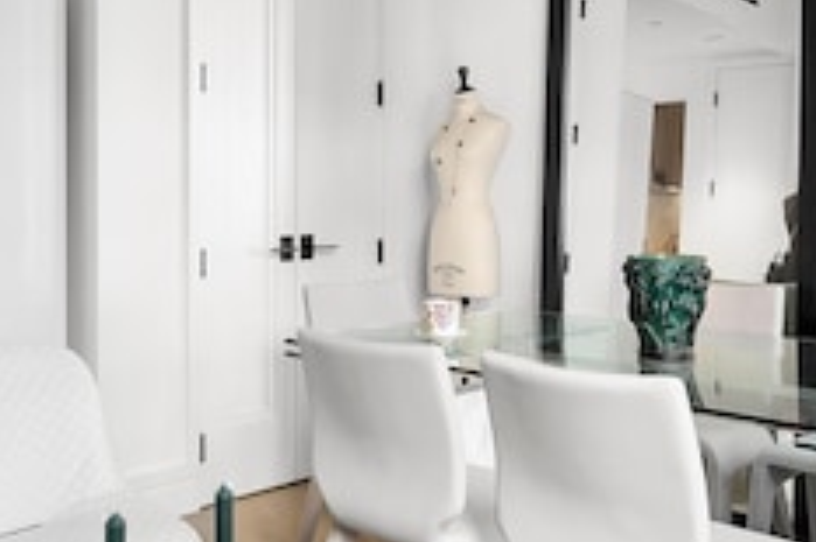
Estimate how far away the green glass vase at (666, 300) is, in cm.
269.3
